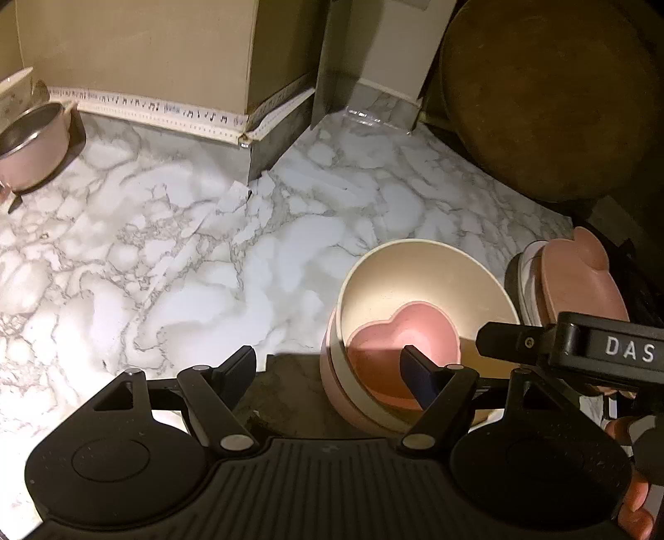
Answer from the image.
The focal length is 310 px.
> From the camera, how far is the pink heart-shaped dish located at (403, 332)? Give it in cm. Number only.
18.7
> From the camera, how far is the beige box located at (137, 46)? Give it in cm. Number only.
20.5
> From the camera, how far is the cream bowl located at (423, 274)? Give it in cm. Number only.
18.7
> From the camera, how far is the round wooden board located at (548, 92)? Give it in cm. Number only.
28.9
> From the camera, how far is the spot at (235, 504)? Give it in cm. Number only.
4.1
